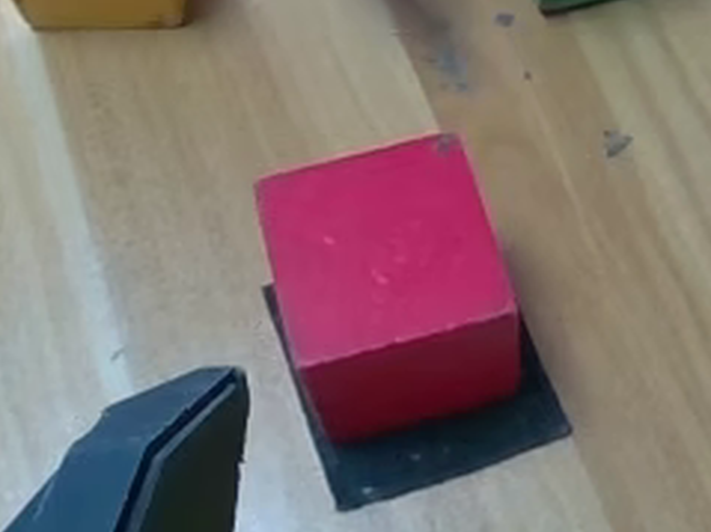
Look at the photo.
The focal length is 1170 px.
Input: Let's figure out how wide the red block is.
A. 0.112 metres
B. 0.041 metres
C. 0.068 metres
Output: B
Input: Estimate the camera's range to the red block.
A. 0.215 metres
B. 0.100 metres
Output: A
